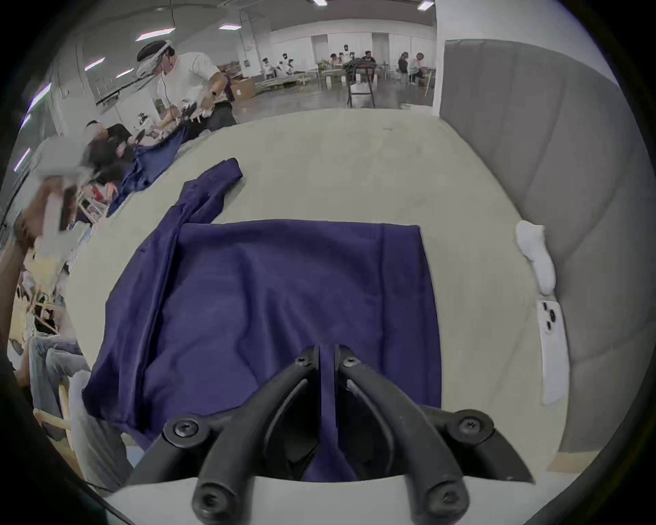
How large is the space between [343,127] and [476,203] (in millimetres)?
446

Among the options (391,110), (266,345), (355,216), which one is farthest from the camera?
(391,110)

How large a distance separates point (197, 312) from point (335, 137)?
1.717 feet

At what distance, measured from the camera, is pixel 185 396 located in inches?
6.46

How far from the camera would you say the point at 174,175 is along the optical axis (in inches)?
20.57

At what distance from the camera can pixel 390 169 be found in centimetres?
35.3

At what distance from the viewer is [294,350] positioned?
178 millimetres

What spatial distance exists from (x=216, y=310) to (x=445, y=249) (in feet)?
1.054

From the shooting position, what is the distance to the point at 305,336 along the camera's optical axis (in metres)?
0.183

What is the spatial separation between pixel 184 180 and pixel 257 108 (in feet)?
14.887

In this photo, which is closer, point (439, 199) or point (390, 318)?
point (390, 318)

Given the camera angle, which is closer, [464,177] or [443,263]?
[443,263]

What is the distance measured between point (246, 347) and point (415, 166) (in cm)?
43.9

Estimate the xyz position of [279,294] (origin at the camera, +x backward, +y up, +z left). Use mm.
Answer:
(-218, -36, 56)

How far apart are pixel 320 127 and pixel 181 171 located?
20.41 inches

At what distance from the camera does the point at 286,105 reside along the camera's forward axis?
9.777ft

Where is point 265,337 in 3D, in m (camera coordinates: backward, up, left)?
(-0.195, -0.080, 0.068)

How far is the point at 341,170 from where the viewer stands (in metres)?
0.362

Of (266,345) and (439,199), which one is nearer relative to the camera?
(266,345)

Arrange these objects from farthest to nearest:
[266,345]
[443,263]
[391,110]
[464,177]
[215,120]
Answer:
[215,120], [391,110], [464,177], [443,263], [266,345]

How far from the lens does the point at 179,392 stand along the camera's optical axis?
0.548 ft

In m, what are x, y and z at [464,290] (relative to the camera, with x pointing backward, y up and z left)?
(-0.206, -0.035, -0.172)

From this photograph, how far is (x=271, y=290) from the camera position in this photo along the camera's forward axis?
0.227 metres
